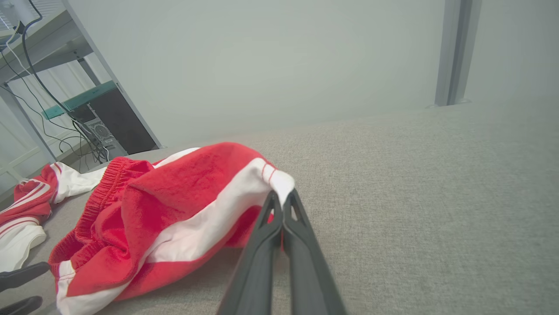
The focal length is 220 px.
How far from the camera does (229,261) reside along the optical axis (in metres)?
0.18

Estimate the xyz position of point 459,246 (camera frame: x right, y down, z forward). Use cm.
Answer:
(11.9, 4.6, 13.9)

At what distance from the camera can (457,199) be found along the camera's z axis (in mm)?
166

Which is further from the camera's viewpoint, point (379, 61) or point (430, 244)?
point (379, 61)

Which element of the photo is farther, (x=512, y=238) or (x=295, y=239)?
(x=512, y=238)

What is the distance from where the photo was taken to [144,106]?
0.77 meters

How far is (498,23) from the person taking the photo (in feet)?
1.36

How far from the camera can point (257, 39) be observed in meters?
0.55

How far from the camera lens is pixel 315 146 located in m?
0.29

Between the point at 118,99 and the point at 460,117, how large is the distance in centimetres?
177.0

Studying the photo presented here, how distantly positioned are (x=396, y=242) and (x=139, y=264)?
188 millimetres

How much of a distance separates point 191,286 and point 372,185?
0.18 metres

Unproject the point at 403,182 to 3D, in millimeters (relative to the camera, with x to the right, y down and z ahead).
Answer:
(113, 6, 195)

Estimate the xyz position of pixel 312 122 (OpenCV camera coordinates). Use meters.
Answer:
(0.101, -0.162, 0.653)

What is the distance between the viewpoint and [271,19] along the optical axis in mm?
512

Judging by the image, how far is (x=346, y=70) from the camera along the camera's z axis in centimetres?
54.6

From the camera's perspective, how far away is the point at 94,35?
2.086ft

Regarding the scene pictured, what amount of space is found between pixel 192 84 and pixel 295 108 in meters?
0.33

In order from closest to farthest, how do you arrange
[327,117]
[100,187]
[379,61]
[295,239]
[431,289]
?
[295,239]
[431,289]
[100,187]
[379,61]
[327,117]

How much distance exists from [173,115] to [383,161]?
0.75 metres

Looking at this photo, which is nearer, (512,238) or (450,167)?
(512,238)

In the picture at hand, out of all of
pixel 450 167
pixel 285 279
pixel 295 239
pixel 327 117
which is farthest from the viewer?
pixel 327 117

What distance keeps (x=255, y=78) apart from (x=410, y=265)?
1.971ft
